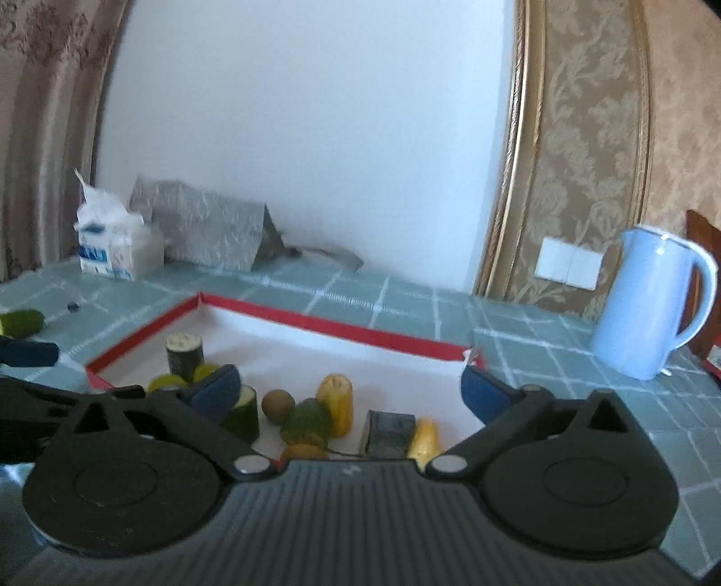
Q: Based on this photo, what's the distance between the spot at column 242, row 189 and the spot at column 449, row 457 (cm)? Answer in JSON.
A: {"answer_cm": 88.1}
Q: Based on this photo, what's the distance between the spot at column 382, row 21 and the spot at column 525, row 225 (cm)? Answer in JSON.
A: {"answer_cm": 61.5}
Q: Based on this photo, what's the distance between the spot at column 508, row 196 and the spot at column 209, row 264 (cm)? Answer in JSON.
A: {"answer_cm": 59.9}
